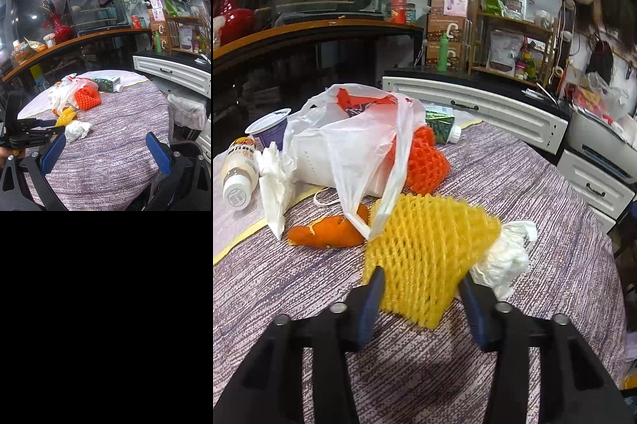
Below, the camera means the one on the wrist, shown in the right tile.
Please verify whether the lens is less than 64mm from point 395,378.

No.

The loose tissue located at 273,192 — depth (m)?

Around 0.144m.

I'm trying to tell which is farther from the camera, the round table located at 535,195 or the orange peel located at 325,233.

That's the round table.

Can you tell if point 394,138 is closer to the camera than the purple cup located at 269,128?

Yes.

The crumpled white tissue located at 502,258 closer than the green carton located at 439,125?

Yes.

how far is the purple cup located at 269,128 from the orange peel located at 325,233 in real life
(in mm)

About 254mm, straight-line.

